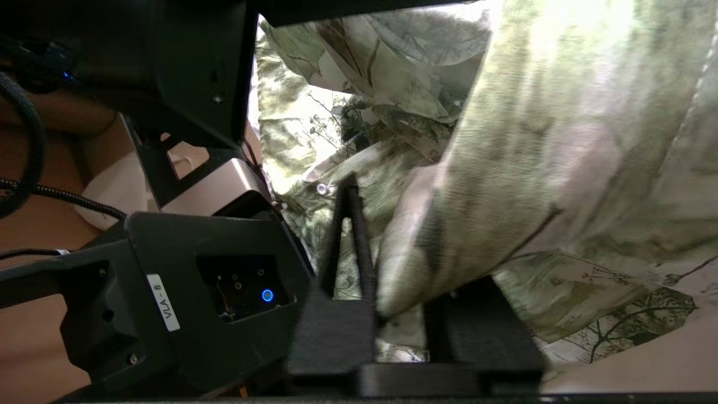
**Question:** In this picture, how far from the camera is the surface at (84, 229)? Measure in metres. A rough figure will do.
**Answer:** around 1.21 metres

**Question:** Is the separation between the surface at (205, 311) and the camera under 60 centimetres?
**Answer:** yes

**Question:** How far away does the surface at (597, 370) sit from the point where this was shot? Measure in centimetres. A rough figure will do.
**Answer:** around 29 centimetres

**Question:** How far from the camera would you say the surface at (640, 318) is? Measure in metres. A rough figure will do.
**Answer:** around 0.28 metres

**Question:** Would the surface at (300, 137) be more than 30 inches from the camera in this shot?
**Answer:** no

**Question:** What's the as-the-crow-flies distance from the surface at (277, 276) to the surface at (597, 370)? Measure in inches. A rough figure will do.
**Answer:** around 12 inches

